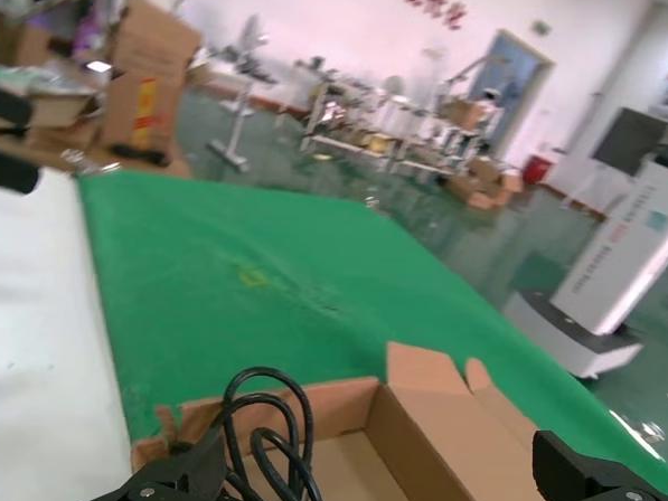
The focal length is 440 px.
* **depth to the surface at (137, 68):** 1.40 m
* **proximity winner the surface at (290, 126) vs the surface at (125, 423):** the surface at (125, 423)
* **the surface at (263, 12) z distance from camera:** 4.09 m
